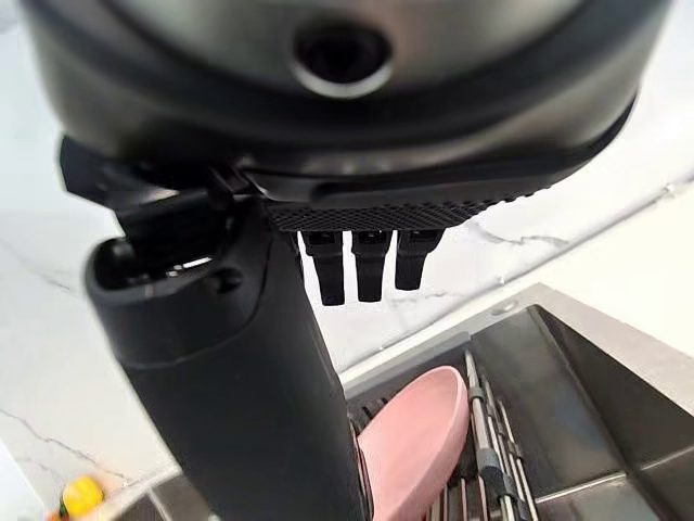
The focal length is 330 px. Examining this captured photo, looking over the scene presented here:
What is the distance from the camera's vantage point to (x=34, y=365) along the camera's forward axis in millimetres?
667

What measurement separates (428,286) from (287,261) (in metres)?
0.471

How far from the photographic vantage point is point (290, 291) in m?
0.065

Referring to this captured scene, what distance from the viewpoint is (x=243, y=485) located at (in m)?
0.071

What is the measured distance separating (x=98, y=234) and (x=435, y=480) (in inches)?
25.62

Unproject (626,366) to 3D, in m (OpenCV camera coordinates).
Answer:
(0.124, 0.041, 0.145)

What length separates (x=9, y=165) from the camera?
21.22 inches

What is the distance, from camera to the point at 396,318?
54.0 centimetres

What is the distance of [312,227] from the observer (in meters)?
0.088

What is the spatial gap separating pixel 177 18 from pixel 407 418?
1.134 ft

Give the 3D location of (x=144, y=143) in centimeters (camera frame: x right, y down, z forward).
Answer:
(-3.1, -2.0, 5.1)

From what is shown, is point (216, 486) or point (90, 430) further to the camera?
point (90, 430)

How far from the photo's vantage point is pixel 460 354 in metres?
0.341

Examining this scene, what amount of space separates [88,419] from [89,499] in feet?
0.651

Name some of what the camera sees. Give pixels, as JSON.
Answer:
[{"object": "plate", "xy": [418, 445]}]

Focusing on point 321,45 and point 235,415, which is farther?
point 235,415

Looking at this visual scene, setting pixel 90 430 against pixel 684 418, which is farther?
pixel 90 430

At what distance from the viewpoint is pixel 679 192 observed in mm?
392
